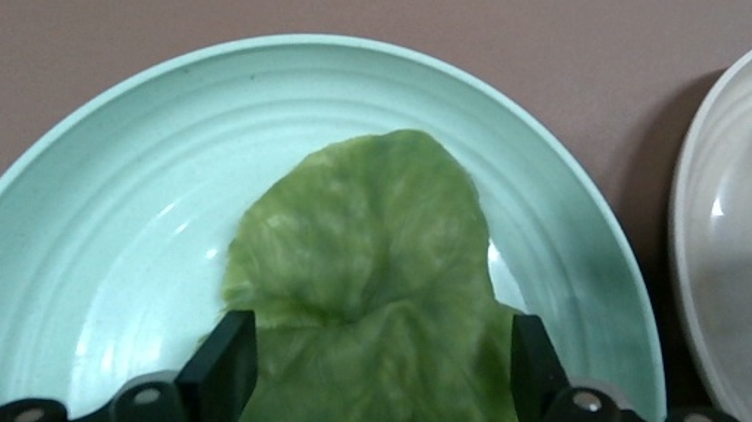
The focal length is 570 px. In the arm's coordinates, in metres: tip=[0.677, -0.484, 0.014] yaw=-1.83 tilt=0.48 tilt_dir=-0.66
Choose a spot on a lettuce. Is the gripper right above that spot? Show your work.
Lettuce: at (370, 291)
Going straight down, the gripper lands at: (383, 352)
Error right in the image ≈ -0.005 m
Error up in the image ≈ 0.016 m
Image right, in the arm's axes = (cos(yaw), sin(yaw)) = (cos(-1.83), sin(-1.83)) = (-0.256, -0.967)
Image up, in the arm's axes = (-sin(yaw), cos(yaw)) = (0.967, -0.256)
Move = error right × image right + error up × image up = -0.005 × (-0.256, -0.967) + 0.016 × (0.967, -0.256) = (0.017, 0.001) m
Target = tip + move = (0.677, -0.484) + (0.017, 0.001) = (0.694, -0.483) m
Length of the move = √(0.017² + 0.001²) = 0.017 m
Lined up (within 0.02 m)? 0.017 < 0.02, so yes
